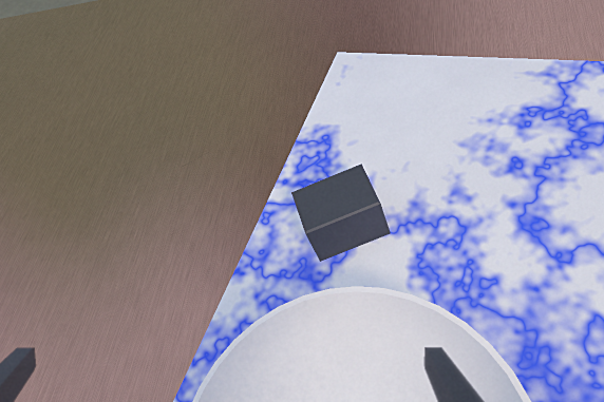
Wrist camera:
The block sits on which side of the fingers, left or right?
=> right
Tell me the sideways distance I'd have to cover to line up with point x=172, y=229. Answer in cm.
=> left by 6.9
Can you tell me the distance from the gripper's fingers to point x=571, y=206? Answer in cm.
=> 29.9
